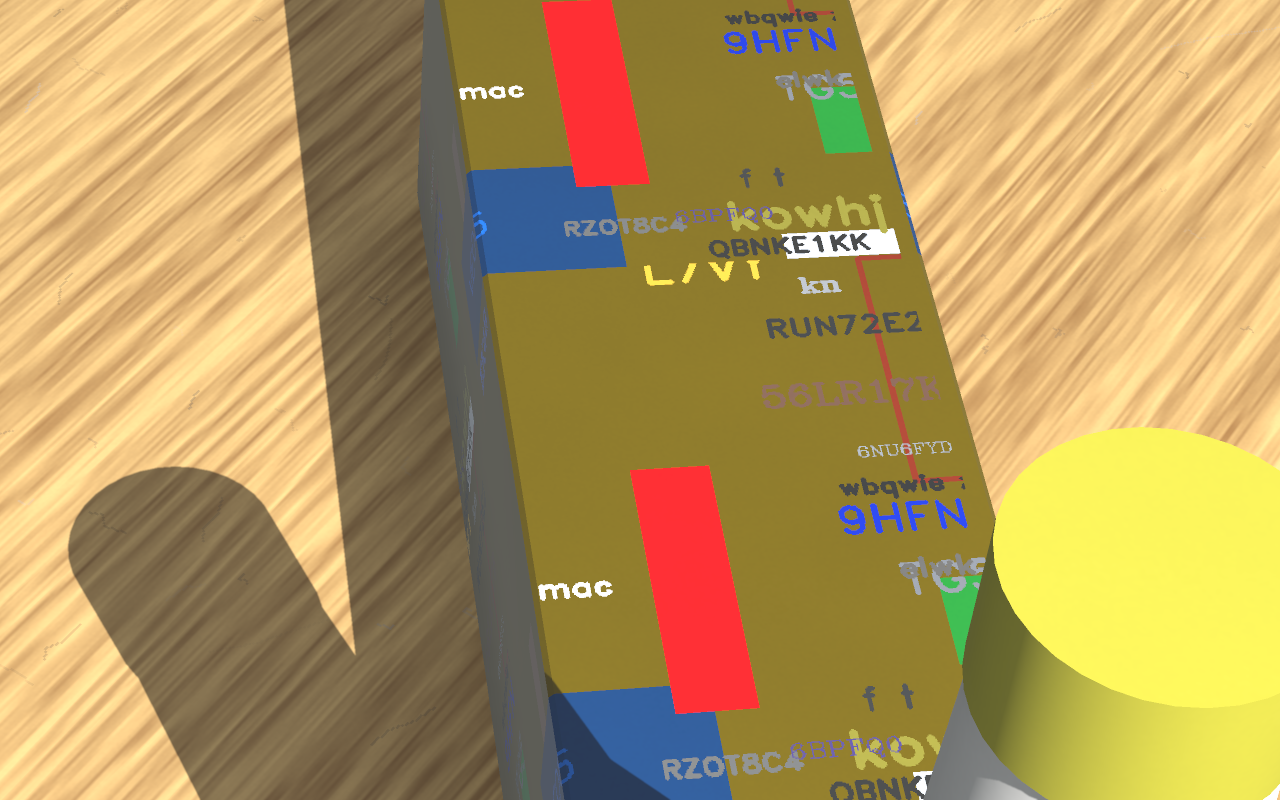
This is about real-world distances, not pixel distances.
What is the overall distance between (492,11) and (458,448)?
0.076 meters

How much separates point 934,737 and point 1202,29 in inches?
10.09

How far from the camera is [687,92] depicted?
0.549m

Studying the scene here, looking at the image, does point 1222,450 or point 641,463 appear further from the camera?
point 641,463

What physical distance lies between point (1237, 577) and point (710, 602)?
21.0 cm

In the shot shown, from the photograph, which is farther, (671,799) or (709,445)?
(709,445)

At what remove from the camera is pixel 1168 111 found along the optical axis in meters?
0.656

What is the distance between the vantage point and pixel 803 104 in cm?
54.9

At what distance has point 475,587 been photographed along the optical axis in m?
0.555

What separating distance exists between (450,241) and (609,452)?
0.084 m

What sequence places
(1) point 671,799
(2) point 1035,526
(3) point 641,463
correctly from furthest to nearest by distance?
(3) point 641,463, (1) point 671,799, (2) point 1035,526

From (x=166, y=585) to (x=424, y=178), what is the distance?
97 millimetres

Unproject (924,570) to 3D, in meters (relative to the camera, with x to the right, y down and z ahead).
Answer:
(0.042, 0.025, 0.483)

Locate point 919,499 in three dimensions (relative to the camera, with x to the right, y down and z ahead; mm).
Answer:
(42, 15, 492)

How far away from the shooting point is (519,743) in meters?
0.502

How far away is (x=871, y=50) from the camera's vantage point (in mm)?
661

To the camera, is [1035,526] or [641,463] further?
[641,463]

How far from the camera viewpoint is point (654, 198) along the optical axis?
0.531 metres

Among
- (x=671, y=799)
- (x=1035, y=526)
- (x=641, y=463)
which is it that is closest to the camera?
(x=1035, y=526)

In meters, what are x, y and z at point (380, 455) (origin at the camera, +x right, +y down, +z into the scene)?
(-0.046, 0.010, 0.578)

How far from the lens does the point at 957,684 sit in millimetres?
469

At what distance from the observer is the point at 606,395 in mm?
501

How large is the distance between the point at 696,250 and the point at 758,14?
59mm
